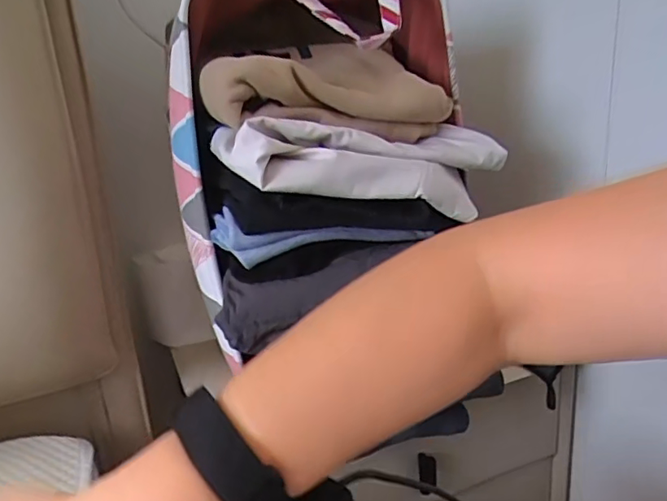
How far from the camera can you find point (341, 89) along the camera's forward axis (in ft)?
1.739

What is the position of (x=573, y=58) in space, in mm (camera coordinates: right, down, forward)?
(301, -241, 712)

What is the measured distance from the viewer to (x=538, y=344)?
27.2 centimetres

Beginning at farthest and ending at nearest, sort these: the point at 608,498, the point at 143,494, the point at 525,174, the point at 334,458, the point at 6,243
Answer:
the point at 525,174, the point at 608,498, the point at 6,243, the point at 334,458, the point at 143,494

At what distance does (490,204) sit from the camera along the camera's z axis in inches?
33.34

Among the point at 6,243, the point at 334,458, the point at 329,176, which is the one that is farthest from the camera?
the point at 6,243

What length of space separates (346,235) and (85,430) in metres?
0.428

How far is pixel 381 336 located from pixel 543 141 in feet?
2.042

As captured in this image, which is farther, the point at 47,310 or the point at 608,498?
the point at 608,498

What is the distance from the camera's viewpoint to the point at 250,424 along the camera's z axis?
9.60 inches

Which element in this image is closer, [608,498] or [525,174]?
[608,498]

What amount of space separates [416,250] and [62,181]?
0.421 m

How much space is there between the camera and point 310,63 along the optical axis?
629 mm

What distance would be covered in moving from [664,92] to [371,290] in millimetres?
700

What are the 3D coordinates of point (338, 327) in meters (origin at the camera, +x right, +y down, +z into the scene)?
(0.002, 0.036, 0.268)

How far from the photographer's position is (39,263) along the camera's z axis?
1.867 ft

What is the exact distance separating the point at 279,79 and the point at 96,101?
1.611ft

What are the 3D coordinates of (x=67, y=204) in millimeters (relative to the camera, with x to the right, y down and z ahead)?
(-271, -47, 577)

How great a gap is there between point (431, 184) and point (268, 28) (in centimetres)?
27.0

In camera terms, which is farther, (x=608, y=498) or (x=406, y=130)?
(x=608, y=498)

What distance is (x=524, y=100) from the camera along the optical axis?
74.1cm

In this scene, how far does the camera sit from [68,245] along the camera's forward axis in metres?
0.582

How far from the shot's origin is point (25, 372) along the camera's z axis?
59.8cm
